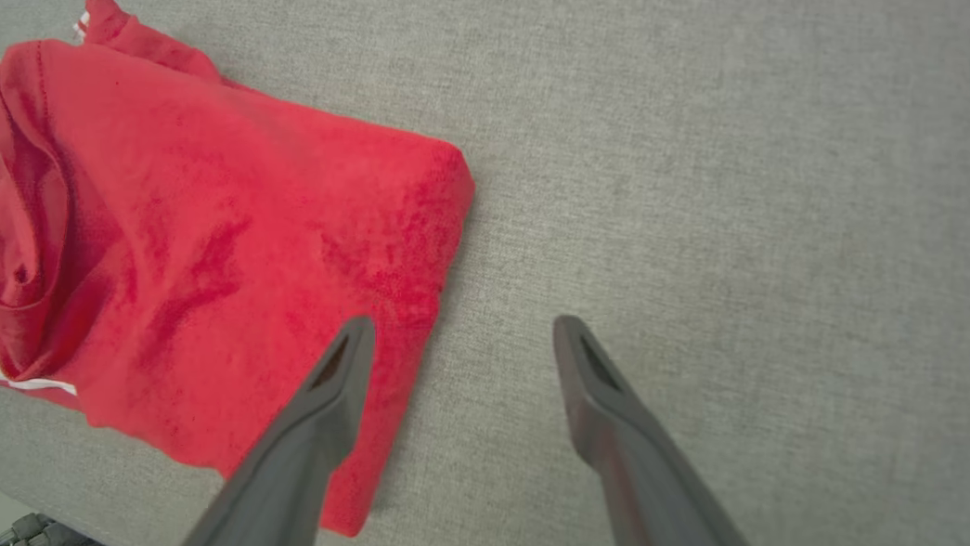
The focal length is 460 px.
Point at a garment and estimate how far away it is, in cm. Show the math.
Location: (211, 217)
Edge pixels: (120, 430), (264, 94)
Span in pixels = √((264 − 120)² + (430 − 94)²) = 366 px
True span ≈ 13.4 cm
Distance = focal length × true span / span in pixels = 460 × 13.4 / 366 = 16.8 cm
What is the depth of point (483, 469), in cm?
17.4
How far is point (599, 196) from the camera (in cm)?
18.0
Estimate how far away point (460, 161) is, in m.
0.16
